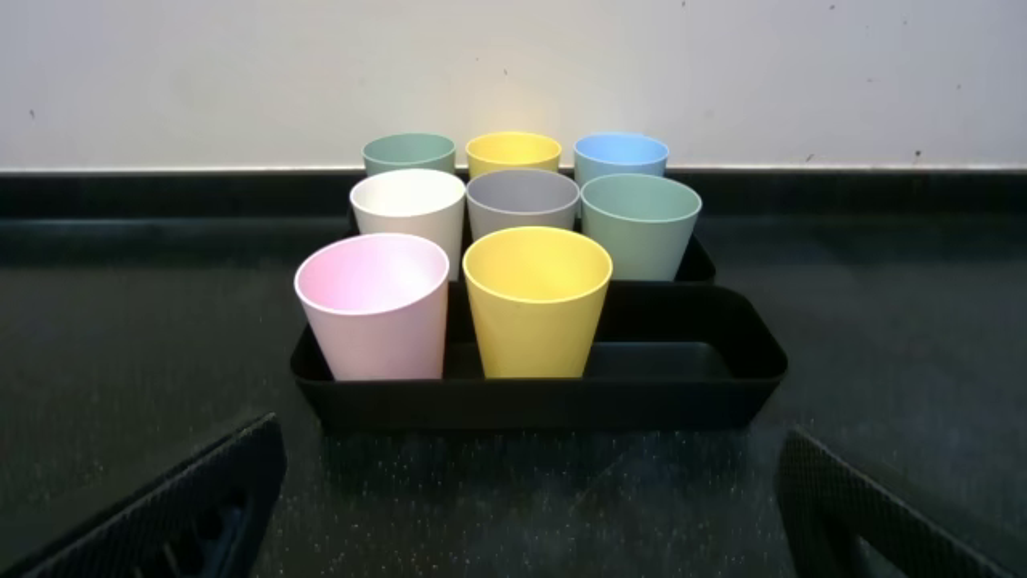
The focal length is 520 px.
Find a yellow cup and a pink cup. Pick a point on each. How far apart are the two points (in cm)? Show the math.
Yellow cup: pixel (536, 267), depth ≈ 29.8 cm
Pink cup: pixel (373, 288), depth ≈ 29.4 cm
Gap in the image plane ≈ 9.3 cm
Depth gap = 29.8 - 29.4 = 0.4 cm
Straight-line distance = sqrt(gap in the image plane^2 + depth gap^2) = sqrt(9.3^2 + 0.4^2) = 9.3 cm
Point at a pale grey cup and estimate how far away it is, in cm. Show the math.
Location: (519, 198)
Edge pixels: (469, 207), (579, 194)
Size in the image = sqrt((579 - 469)^2 + (207 - 194)^2) = 111 px
Actual size ≈ 7.5 cm
Depth = focal length * actual size / size in the image = 520 * 7.5 / 111 = 35.1 cm
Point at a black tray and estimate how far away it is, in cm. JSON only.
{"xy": [682, 320], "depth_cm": 33.1}
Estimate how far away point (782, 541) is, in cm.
23.0
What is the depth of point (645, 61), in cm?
42.8
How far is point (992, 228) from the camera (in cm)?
48.6
